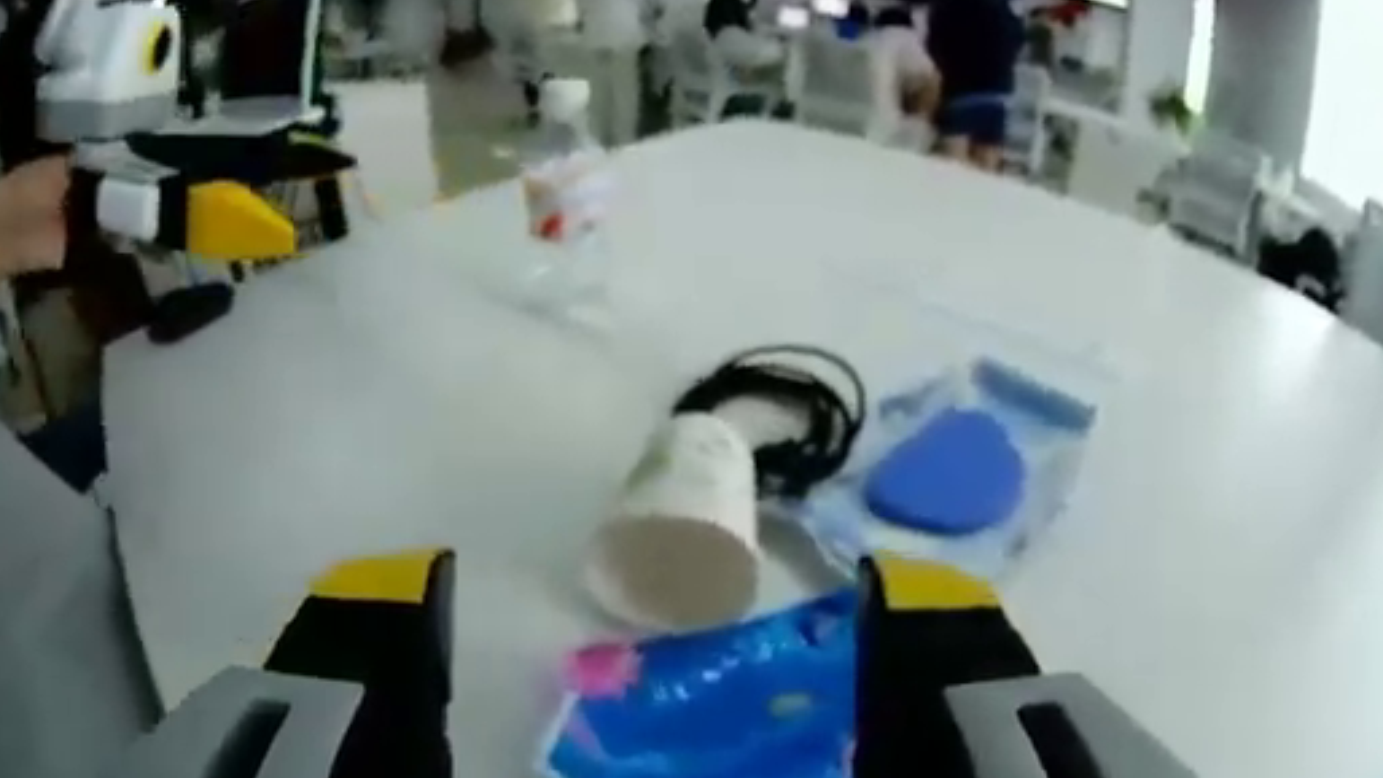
Q: Suppose the photo is turned upside down. Does the paper cup at 674,566 end up nearer the top than the bottle at 566,162?
A: yes
Q: If an editor dragged the two together until they overlapped, respecting occlusion by depth, which of the bottle at 566,162 or the paper cup at 674,566 would get covered?
A: the bottle
Q: A helper must lay a rope straight from the camera to one object. Which requires the shortest rope, the bottle at 566,162 or the paper cup at 674,566?
A: the paper cup
